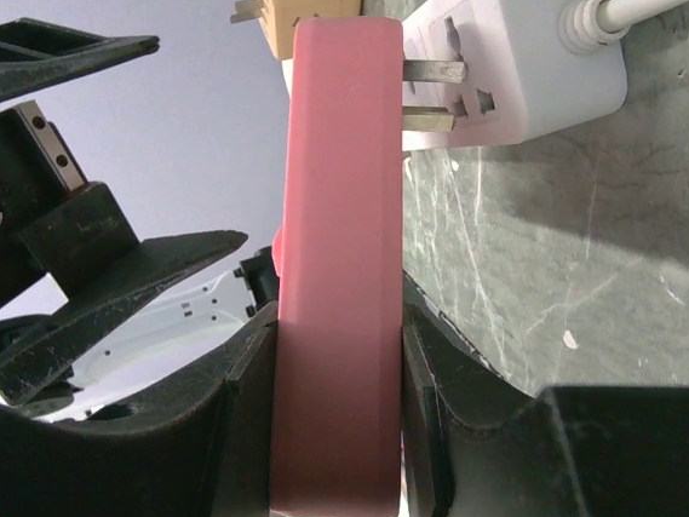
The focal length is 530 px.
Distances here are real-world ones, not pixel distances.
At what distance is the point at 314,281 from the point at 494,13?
0.080 metres

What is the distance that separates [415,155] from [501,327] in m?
0.119

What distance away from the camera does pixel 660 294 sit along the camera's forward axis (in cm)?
15.2

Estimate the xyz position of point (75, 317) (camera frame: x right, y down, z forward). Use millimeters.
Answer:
(-121, 27, 241)

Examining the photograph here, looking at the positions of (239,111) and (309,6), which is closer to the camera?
(309,6)

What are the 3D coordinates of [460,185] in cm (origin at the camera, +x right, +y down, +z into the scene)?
(6.2, -3.9, 27.7)

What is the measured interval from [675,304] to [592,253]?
0.036 m

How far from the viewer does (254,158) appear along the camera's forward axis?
85.5 centimetres

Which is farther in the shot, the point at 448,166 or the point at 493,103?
the point at 448,166

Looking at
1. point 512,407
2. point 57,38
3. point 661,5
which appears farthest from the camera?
point 57,38

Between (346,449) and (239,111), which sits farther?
(239,111)

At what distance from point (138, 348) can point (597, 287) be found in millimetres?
480

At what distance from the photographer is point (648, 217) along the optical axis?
0.477ft

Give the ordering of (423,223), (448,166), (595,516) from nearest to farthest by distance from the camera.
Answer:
(595,516) < (448,166) < (423,223)

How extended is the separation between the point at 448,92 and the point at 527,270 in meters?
0.099

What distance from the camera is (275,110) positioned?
838 mm

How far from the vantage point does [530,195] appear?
0.677 feet

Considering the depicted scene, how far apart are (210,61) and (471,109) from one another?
0.720 meters

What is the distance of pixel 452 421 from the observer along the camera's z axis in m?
0.064

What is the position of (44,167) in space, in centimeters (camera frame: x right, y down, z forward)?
(-14.7, -4.5, 26.1)

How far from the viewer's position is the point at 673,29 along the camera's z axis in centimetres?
11.5

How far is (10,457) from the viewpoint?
39mm

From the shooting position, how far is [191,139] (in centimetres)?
82.3
